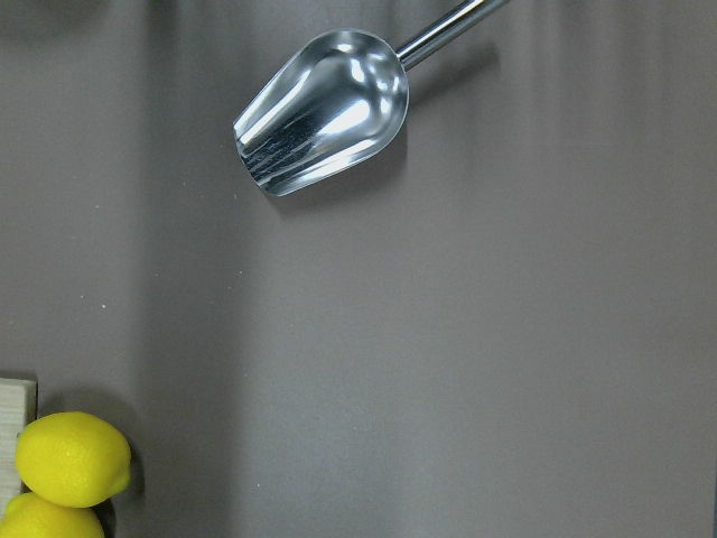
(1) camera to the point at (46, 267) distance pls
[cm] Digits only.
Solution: 43.2
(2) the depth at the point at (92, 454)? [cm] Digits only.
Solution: 38.4
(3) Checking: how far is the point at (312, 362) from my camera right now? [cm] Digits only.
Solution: 43.6
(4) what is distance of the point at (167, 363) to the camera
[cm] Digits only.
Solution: 43.5
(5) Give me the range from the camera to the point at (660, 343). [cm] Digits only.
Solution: 43.7
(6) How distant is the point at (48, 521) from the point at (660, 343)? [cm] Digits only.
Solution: 50.7
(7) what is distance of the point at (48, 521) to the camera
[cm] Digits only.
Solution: 38.7
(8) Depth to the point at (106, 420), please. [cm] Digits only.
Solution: 43.6
